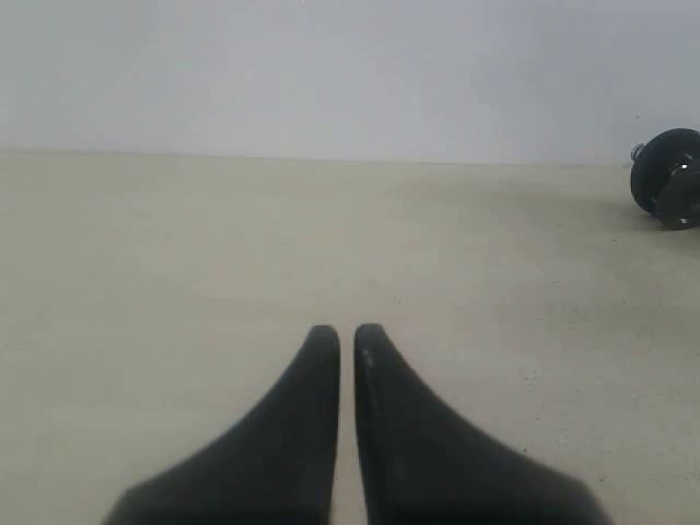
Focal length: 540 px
Operator: What is the depth value of the surface at column 615, row 312? I need it in cm.
Robot: The range from the camera to the surface at column 615, row 312 is 41.6 cm.
Operator: What is the depth value of the surface at column 312, row 62? I need it in cm.
Robot: The range from the camera to the surface at column 312, row 62 is 60.4 cm.
Operator: What is the depth value of the surface at column 479, row 251? I need it in cm.
Robot: The range from the camera to the surface at column 479, row 251 is 48.7 cm.
Operator: What is the depth value of the surface at column 154, row 211? I need it in cm.
Robot: The range from the camera to the surface at column 154, row 211 is 53.7 cm.
Operator: What is the depth value of the surface at column 129, row 77? I need it in cm.
Robot: The range from the camera to the surface at column 129, row 77 is 62.0 cm.
Operator: What is the depth value of the surface at column 498, row 188? I need it in cm.
Robot: The range from the camera to the surface at column 498, row 188 is 59.9 cm.
Operator: How far off is the surface at column 221, row 264 from whoever took this picture? I need it in cm.
Robot: From where the picture was taken, the surface at column 221, row 264 is about 46.2 cm away.
